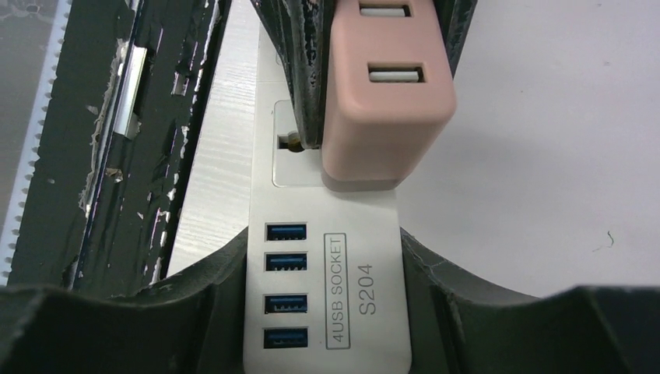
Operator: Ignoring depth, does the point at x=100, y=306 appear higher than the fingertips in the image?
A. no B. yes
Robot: A. no
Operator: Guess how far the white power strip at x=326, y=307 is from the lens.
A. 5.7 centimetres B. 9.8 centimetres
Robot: B. 9.8 centimetres
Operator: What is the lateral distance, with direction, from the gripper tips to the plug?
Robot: 1.4 centimetres to the right
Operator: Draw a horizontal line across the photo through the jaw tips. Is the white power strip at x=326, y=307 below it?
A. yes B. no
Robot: A. yes
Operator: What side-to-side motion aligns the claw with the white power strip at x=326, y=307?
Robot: 0.1 centimetres to the right
